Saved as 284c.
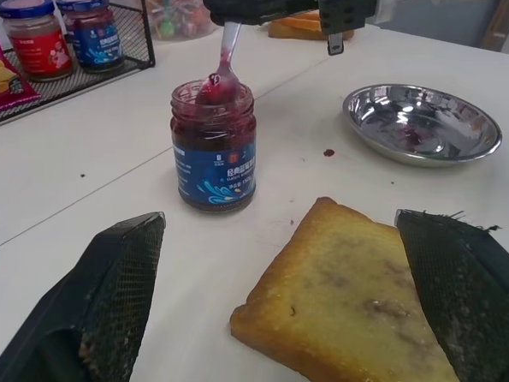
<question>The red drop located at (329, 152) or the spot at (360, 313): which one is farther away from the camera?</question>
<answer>The red drop located at (329, 152)</answer>
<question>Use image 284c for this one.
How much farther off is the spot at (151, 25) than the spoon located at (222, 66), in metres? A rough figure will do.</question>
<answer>0.27 m</answer>
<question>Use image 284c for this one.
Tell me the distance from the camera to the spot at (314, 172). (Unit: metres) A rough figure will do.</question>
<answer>0.28 m</answer>
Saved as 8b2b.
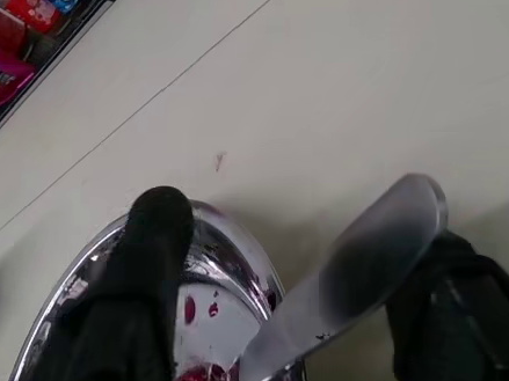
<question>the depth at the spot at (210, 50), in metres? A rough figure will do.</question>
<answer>0.23 m</answer>
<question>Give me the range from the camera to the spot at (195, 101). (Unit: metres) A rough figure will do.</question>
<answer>0.22 m</answer>
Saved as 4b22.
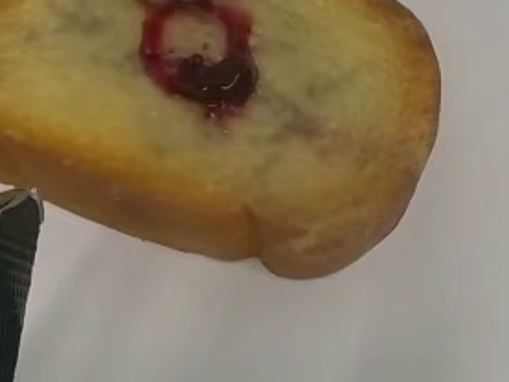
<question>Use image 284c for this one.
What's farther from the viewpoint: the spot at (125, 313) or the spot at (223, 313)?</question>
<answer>The spot at (223, 313)</answer>
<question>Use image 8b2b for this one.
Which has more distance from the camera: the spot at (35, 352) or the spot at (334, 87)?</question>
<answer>The spot at (35, 352)</answer>
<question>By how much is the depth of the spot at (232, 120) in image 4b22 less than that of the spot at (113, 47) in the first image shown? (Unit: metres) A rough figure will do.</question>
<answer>0.23 m</answer>
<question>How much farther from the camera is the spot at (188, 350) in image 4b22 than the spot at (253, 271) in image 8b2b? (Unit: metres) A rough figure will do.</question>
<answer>0.05 m</answer>
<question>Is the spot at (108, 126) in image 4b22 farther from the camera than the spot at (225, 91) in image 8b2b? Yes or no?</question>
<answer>No</answer>
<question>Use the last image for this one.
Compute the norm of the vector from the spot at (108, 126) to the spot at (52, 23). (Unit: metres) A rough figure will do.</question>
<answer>0.04 m</answer>
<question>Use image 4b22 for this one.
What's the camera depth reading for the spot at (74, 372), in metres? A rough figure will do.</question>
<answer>0.16 m</answer>
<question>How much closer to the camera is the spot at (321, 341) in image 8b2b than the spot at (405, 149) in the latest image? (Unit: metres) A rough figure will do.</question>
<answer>0.10 m</answer>
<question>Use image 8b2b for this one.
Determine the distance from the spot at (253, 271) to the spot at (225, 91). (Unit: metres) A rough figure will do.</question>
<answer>0.11 m</answer>
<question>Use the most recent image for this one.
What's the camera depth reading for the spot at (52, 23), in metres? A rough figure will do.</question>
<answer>0.20 m</answer>
